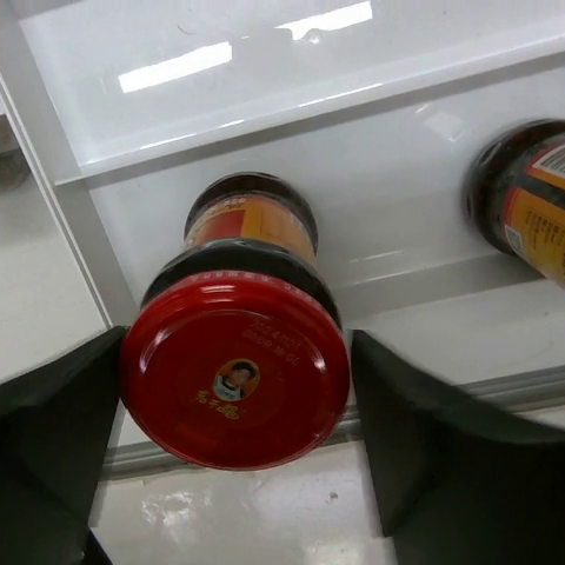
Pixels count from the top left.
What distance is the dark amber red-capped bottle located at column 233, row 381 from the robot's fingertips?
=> approx. 25 mm
